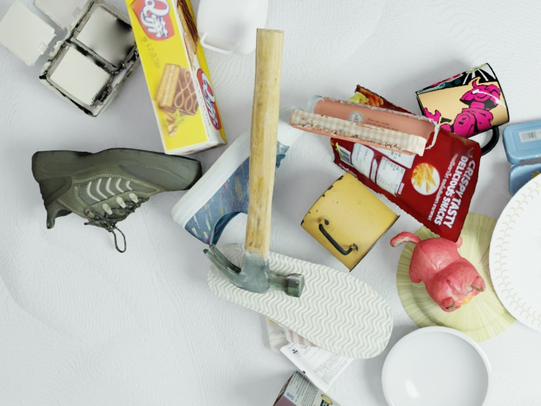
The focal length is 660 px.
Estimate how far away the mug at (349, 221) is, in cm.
85.6
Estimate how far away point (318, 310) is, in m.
0.86
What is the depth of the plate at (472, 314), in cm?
89.2
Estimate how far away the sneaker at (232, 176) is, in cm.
88.1
